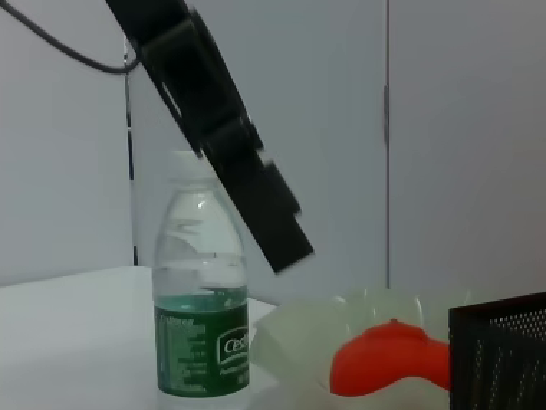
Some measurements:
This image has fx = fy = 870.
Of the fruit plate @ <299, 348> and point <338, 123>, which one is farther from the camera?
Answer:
point <338, 123>
